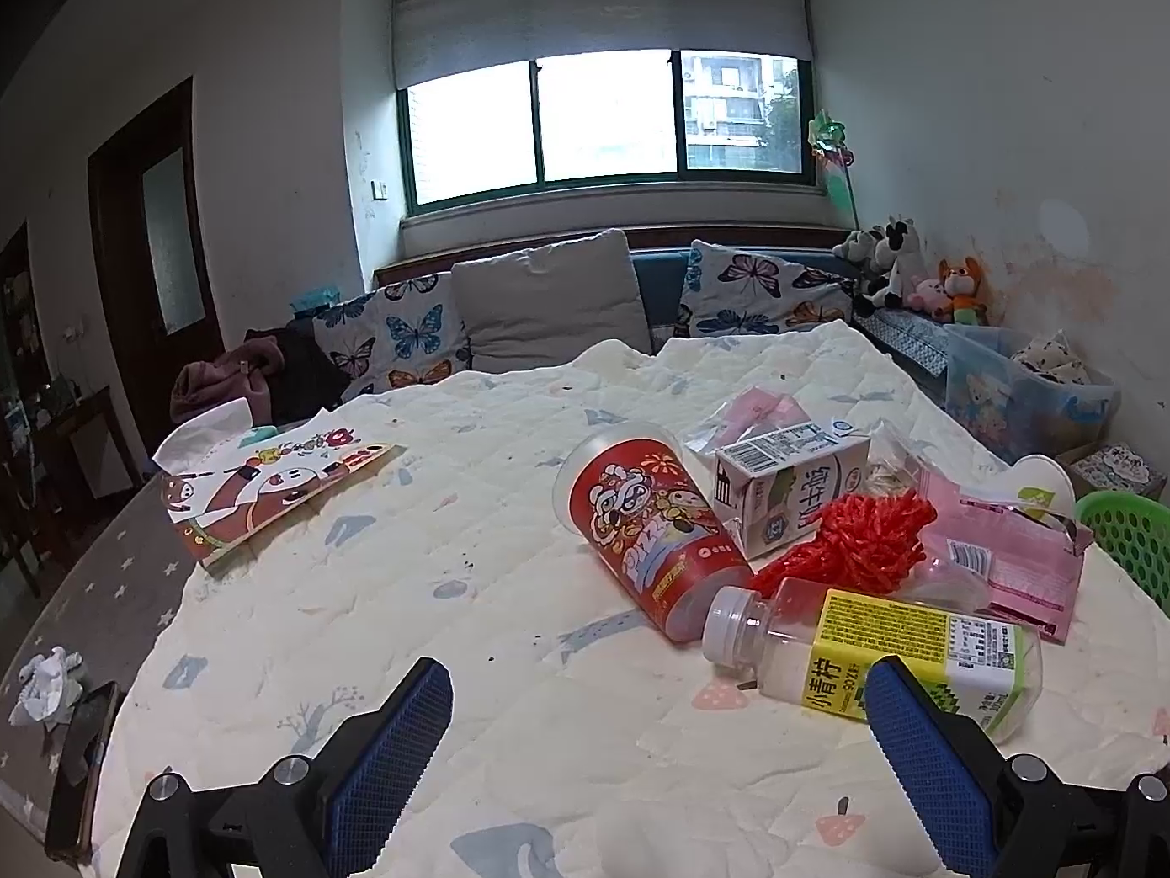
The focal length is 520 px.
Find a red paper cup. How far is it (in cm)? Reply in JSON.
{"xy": [624, 489], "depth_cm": 28.3}
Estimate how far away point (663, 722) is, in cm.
23.6
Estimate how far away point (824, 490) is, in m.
0.334
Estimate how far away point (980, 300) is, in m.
1.274
